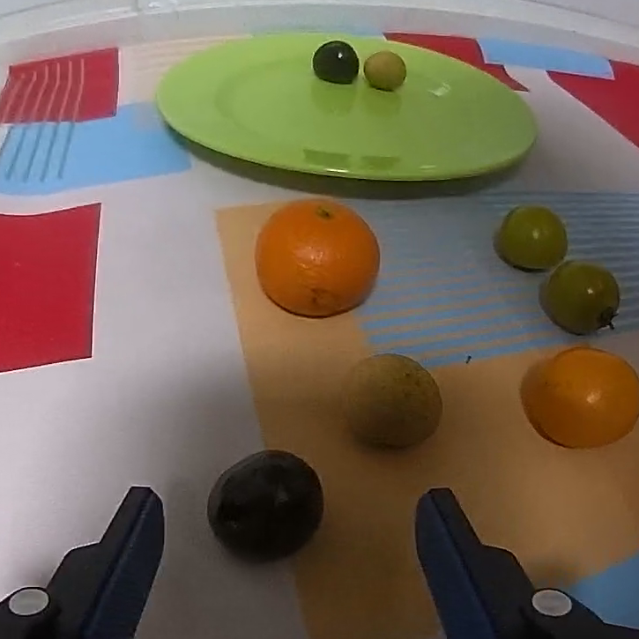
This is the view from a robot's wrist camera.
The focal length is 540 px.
[request] Ignoring how they appear in the image, which is bigger: the orange at 317,253 or the dark round fruit at 268,503? Answer in JSON.
[reply] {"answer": "orange"}
[request] Along the camera's axes, how far is it from the green plate at 253,101 to the orange at 317,253 in each of left/right, up/down and forward/back? Give it in inches. Count right and up and forward as positive. Answer in JSON.
[reply] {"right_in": 1.2, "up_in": -4.7, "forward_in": -5.0}
[request] From the camera's point of view, does the dark round fruit at 268,503 need to move closer or farther to get to the green plate at 253,101? Answer in JSON.
[reply] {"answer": "farther"}
